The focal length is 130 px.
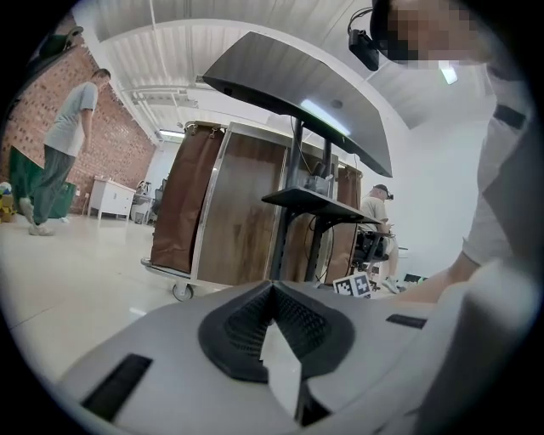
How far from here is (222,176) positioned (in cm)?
65.0

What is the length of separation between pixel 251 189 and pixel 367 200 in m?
1.417

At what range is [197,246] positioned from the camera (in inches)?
23.14

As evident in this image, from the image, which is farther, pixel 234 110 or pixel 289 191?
pixel 234 110

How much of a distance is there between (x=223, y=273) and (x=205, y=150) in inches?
27.81

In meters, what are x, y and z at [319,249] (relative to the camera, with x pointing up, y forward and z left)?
(-0.176, 0.614, -0.247)

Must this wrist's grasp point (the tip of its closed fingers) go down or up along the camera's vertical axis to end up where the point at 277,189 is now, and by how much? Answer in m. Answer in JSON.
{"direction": "up", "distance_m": 0.202}

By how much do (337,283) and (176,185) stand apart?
2.860 feet

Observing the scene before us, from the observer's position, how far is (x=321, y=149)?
83.2 cm

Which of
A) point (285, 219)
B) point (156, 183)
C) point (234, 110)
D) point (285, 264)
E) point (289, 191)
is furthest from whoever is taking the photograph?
point (156, 183)

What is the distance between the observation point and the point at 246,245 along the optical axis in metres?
0.652

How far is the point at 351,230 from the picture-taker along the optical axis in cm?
86.3

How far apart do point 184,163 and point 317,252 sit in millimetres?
883

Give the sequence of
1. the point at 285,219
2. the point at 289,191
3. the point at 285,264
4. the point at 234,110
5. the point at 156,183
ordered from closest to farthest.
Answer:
the point at 289,191
the point at 285,219
the point at 285,264
the point at 234,110
the point at 156,183

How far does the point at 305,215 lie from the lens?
73.8cm

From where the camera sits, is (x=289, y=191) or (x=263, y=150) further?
(x=263, y=150)

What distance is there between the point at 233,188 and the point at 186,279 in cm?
54.8

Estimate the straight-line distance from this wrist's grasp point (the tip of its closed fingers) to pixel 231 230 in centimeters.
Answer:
56.9

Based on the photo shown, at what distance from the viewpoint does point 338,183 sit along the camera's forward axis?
33.27 inches

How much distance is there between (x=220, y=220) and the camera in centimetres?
62.9

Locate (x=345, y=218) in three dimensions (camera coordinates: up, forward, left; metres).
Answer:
(-0.017, 0.508, -0.325)

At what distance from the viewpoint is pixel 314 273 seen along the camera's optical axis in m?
0.602

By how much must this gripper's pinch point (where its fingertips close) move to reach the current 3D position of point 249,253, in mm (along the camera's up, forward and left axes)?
(-151, 542, 118)

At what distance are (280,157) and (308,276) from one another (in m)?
0.698

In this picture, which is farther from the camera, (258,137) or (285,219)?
(258,137)

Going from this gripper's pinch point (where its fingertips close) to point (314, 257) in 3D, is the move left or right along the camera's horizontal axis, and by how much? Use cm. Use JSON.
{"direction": "right", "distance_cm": 21.4}

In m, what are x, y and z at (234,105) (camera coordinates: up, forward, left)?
(2.224, 2.091, 0.738)
